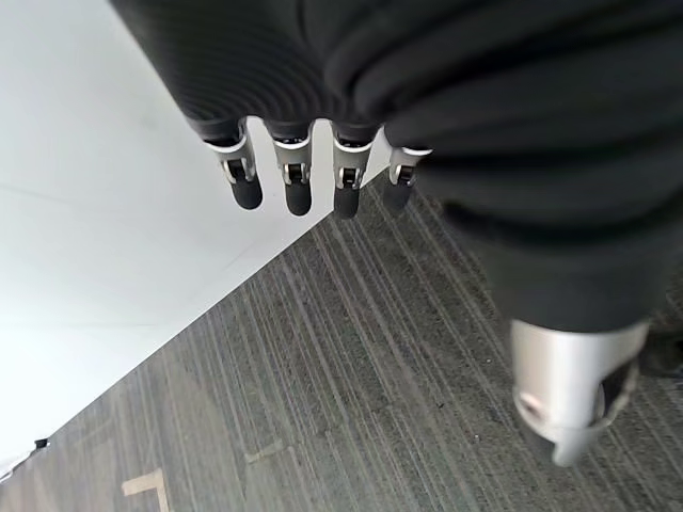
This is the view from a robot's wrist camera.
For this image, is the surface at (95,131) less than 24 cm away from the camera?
No
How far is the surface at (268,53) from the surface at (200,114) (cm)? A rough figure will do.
4 cm
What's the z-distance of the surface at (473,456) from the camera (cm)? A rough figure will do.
52 cm
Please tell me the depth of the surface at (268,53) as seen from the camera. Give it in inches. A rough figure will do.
2 in
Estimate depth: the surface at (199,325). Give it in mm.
956 mm
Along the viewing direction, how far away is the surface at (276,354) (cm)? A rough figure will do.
77 cm
